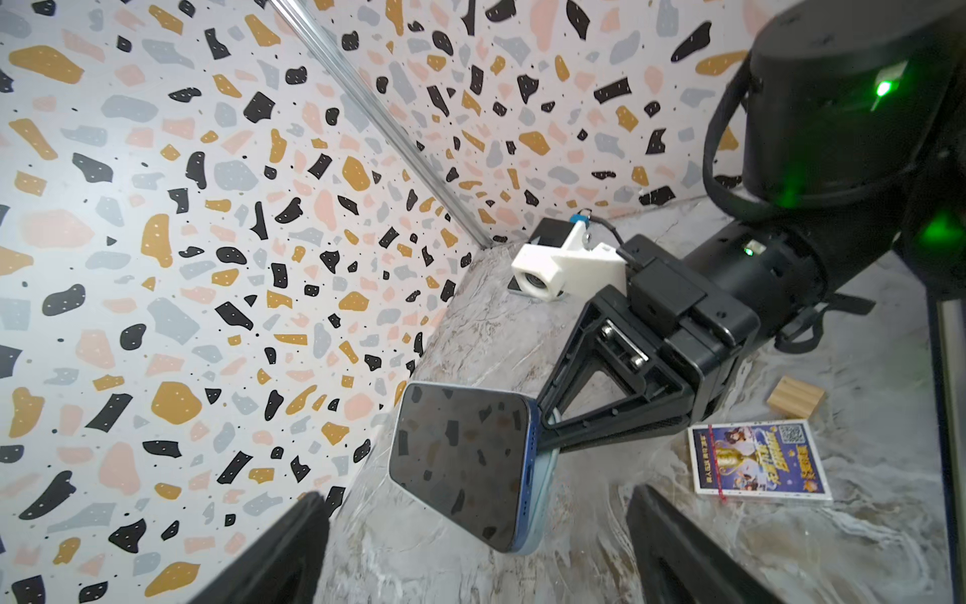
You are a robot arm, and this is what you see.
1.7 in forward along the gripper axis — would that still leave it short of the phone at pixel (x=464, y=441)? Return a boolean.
True
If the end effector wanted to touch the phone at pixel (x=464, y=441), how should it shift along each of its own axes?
0.2 in to the left; 2.4 in down; 3.4 in forward
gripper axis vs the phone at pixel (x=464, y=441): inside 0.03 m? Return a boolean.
False
